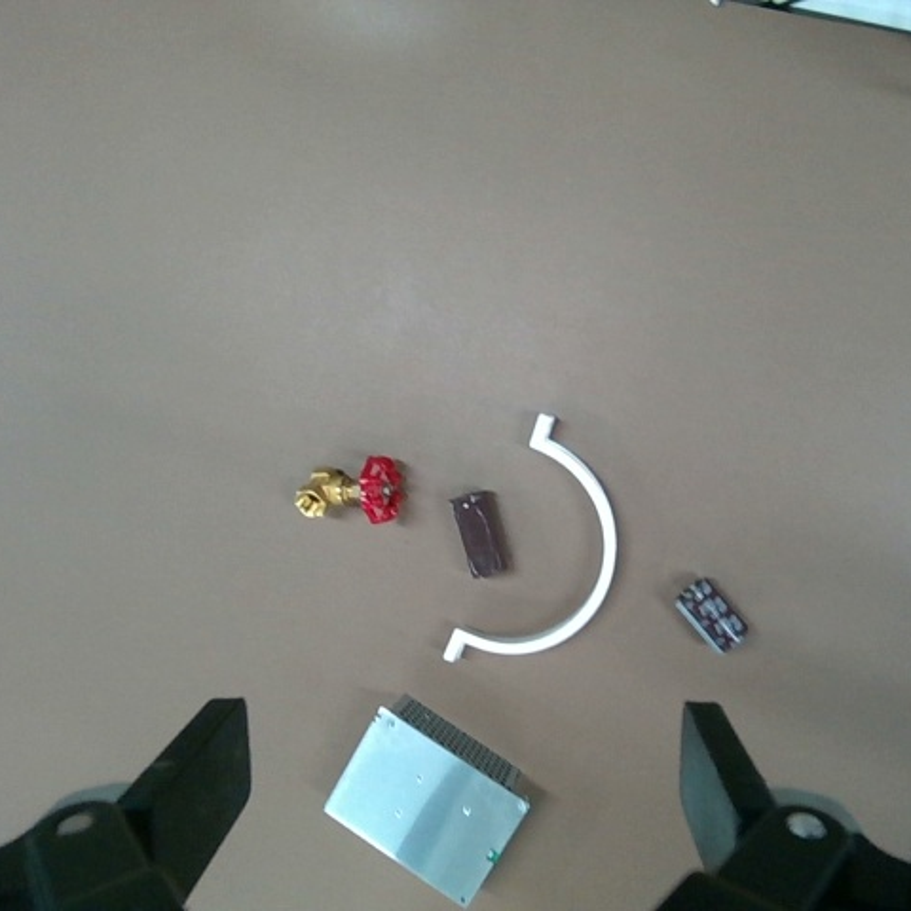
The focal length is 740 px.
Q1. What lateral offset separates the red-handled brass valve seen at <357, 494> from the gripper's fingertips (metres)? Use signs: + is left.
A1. 0.106

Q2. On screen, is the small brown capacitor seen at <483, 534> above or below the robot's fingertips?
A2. Above

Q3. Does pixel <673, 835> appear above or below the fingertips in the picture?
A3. Below

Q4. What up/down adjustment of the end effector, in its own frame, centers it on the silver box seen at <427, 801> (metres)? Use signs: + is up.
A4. -0.222

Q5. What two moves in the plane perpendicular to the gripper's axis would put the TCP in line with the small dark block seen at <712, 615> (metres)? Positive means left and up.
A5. (-0.150, -0.074)

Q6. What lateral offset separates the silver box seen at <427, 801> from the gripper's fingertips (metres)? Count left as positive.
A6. 0.052

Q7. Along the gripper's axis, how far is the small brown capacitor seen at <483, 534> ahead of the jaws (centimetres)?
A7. 37.8

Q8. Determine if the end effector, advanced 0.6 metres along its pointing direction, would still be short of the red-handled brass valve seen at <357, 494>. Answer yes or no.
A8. No

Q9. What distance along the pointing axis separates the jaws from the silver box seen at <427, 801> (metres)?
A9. 0.361

